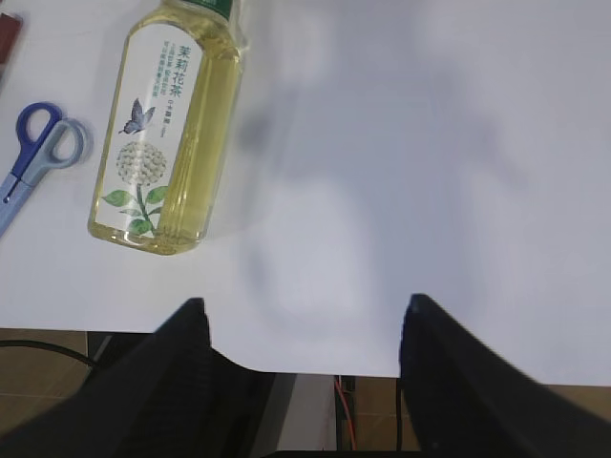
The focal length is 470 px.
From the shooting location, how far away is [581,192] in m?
0.300

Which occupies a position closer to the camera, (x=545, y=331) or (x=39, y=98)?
(x=545, y=331)

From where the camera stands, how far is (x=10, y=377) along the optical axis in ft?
3.820

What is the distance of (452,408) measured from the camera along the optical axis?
85 mm

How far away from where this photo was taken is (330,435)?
2.789 ft

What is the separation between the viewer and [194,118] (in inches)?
10.51

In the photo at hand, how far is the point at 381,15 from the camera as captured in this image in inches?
12.08

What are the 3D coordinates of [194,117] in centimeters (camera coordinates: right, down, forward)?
(-6.4, -5.3, 26.7)

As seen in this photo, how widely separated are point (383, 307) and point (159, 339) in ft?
0.787

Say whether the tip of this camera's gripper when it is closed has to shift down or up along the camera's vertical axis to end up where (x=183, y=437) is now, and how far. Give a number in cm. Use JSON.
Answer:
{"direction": "down", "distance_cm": 2.1}

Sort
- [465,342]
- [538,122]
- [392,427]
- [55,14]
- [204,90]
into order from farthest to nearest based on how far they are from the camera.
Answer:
[392,427]
[55,14]
[538,122]
[204,90]
[465,342]

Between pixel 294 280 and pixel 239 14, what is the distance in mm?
182

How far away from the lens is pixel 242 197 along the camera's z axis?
1.058ft

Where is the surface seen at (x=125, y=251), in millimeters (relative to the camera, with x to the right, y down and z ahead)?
(-129, 28, 333)

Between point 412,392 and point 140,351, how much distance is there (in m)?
0.061

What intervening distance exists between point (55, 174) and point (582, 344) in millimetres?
375

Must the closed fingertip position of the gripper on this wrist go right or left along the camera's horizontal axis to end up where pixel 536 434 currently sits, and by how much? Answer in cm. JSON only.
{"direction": "right", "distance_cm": 3.2}

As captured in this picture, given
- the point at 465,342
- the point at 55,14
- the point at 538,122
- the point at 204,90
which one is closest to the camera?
the point at 465,342

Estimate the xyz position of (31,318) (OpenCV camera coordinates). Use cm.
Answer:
(-20.0, 7.8, 34.3)

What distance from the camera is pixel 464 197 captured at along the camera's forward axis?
0.307 metres

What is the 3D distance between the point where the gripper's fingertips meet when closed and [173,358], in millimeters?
40

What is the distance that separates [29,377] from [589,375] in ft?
4.105

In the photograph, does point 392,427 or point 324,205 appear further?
point 392,427

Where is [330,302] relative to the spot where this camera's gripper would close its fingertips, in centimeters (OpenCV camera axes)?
(1.7, 3.7, 19.9)

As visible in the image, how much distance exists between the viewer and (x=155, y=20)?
0.860ft
